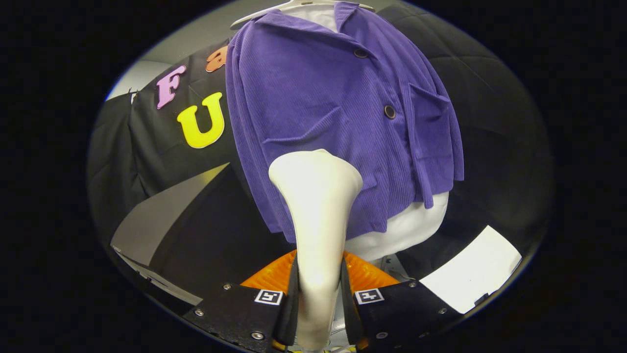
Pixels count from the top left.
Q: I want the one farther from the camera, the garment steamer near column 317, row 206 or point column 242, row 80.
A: point column 242, row 80
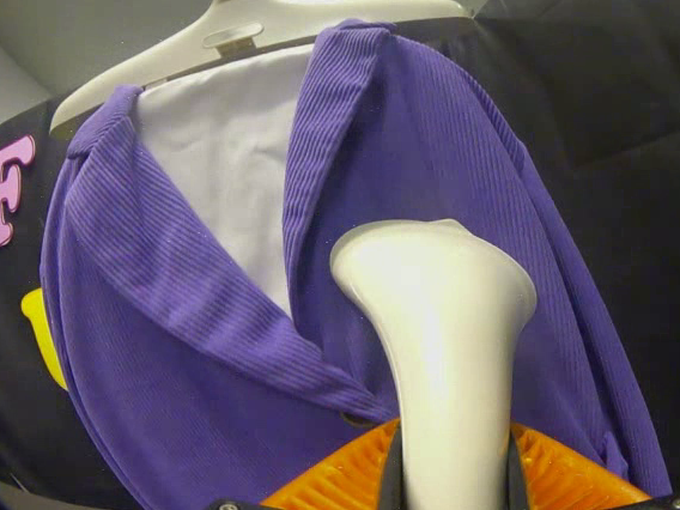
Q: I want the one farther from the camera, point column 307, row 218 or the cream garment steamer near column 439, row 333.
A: point column 307, row 218
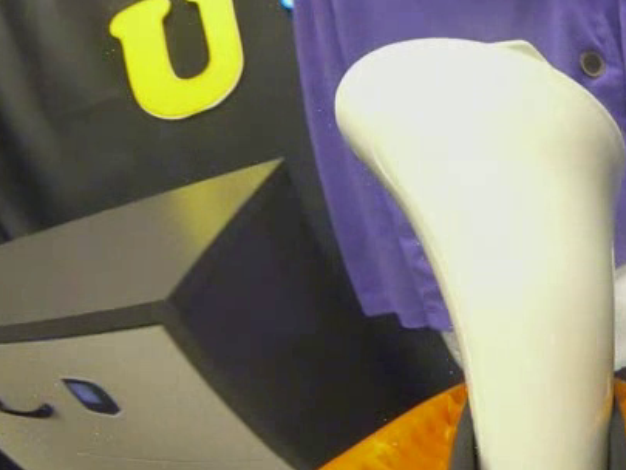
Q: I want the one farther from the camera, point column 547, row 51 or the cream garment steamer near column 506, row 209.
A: point column 547, row 51
